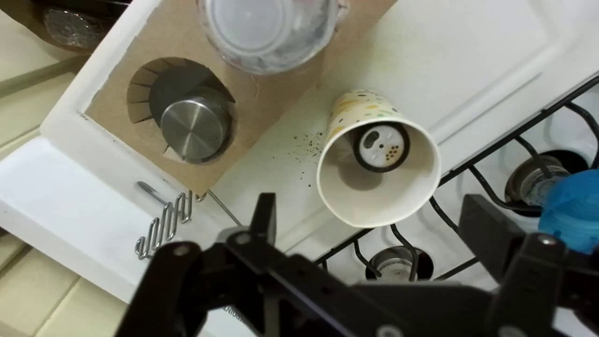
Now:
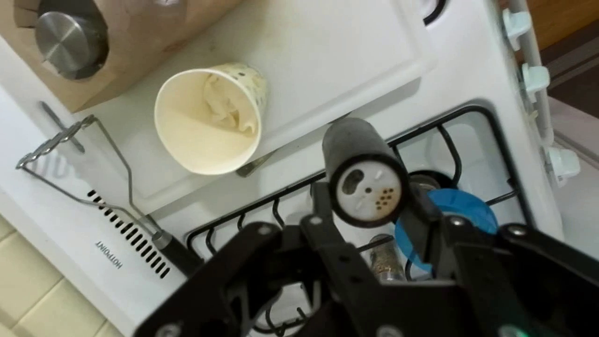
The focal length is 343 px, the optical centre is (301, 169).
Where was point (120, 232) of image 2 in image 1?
hidden
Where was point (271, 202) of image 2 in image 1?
hidden
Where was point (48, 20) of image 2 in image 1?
[174, 111]
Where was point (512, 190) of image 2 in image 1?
out of view
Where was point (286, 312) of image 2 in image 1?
hidden
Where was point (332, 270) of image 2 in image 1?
on the gripper
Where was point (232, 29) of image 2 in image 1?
[339, 60]
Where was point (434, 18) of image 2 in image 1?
out of view
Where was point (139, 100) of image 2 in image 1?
[244, 157]
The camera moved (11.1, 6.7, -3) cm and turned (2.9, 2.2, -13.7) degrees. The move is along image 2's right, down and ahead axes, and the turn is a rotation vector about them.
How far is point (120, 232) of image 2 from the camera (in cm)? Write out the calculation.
Same point in image 1: hidden, so can't triangulate
Depth ≈ 46.7 cm
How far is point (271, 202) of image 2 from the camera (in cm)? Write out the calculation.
Same point in image 1: hidden, so can't triangulate
Depth ≈ 47.7 cm
